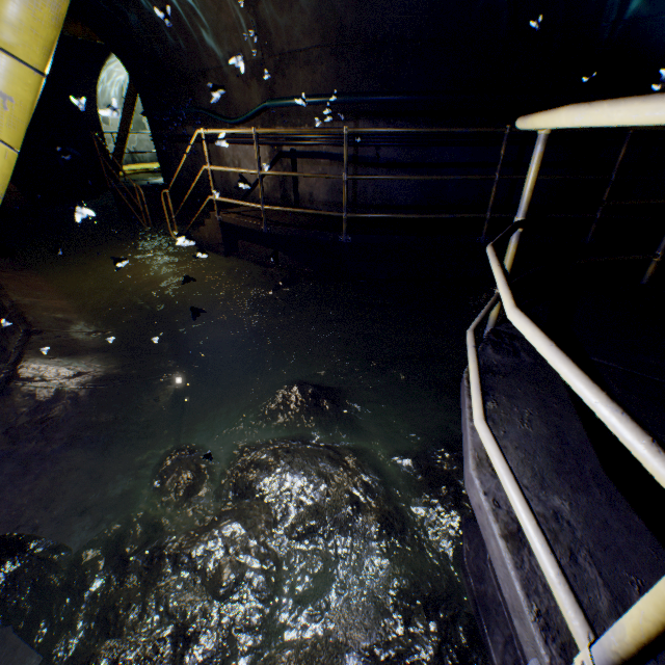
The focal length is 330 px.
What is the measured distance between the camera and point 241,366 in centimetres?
363

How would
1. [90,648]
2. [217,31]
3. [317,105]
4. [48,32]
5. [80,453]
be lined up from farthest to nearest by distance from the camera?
[217,31] → [317,105] → [80,453] → [48,32] → [90,648]

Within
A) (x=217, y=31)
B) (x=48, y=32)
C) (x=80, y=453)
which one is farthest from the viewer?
(x=217, y=31)

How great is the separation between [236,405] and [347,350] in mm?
1301

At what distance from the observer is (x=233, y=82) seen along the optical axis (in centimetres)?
611

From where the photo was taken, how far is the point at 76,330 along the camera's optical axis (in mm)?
3695

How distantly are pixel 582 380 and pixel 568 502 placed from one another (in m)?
0.83

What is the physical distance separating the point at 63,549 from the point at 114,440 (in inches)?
31.4

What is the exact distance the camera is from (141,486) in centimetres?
225

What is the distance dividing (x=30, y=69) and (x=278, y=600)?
3.09 meters

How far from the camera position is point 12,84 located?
1.78 meters

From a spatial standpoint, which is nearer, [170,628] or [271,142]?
[170,628]

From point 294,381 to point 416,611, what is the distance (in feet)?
6.23

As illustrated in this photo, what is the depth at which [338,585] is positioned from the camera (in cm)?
172

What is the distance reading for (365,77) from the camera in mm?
4719

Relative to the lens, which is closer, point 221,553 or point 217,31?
point 221,553

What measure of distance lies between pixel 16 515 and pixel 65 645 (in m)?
0.88

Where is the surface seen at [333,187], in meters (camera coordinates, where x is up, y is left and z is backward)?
(2.48, -0.01, -5.70)

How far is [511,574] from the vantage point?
104 centimetres

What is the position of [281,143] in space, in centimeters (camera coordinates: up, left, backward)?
(333, 91, -588)

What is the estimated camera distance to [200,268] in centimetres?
627

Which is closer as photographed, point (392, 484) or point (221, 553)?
point (221, 553)

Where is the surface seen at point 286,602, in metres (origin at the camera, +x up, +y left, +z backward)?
(-1.34, 0.23, -1.66)
